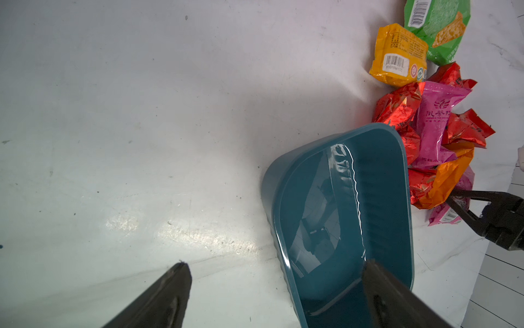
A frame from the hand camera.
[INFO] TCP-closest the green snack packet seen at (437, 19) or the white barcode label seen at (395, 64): the white barcode label
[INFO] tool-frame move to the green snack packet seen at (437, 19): 8.4 inches to the right / 5.3 inches up / 8.6 inches forward
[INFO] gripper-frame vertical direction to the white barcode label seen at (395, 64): up
